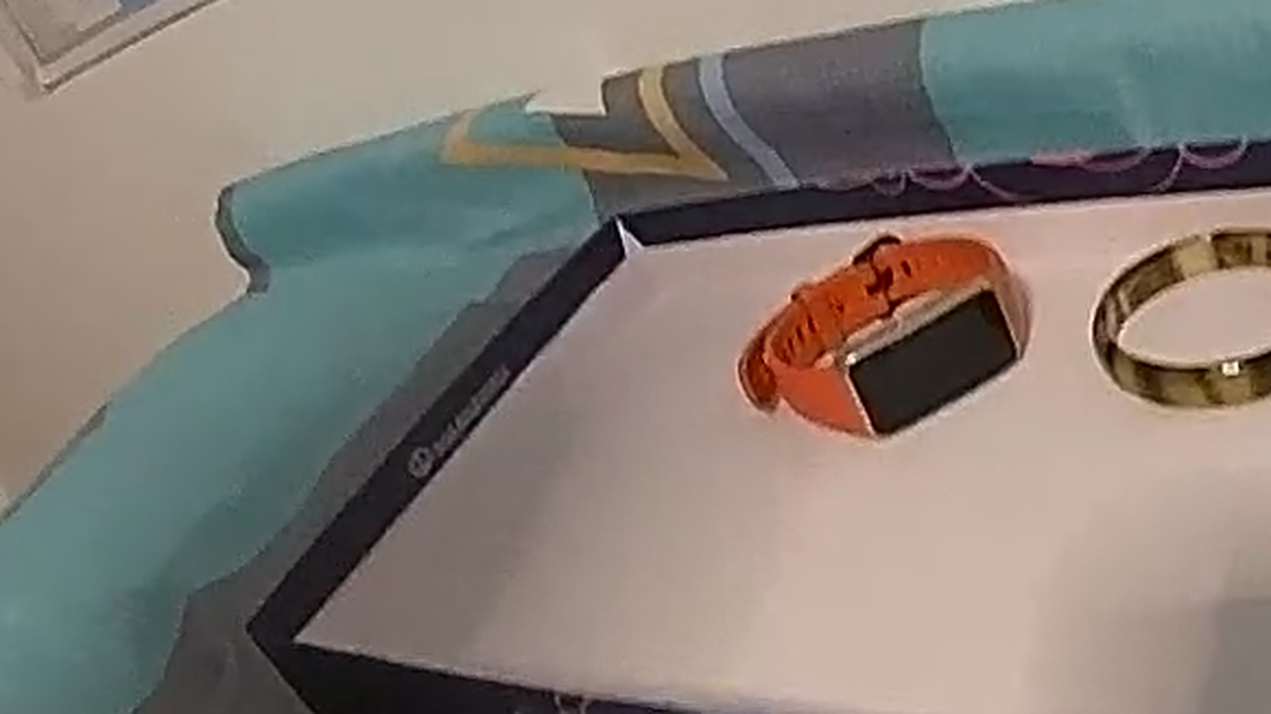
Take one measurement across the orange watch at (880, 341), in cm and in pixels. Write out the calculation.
Real size ≈ 6.8 cm
Endpoints: (772, 409), (1004, 264)
Size in the image = √((1004 − 772)² + (409 − 264)²) = 274 px
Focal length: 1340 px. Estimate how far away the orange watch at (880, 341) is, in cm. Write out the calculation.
Depth = focal length × real size / size in the image = 1340 × 6.8 / 274 = 33.3 cm
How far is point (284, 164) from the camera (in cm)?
63.6
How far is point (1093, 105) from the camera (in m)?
0.391
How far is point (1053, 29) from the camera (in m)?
0.389
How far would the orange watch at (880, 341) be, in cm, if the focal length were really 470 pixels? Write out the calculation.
Depth = focal length × real size / size in the image = 470 × 6.8 / 274 = 11.7 cm
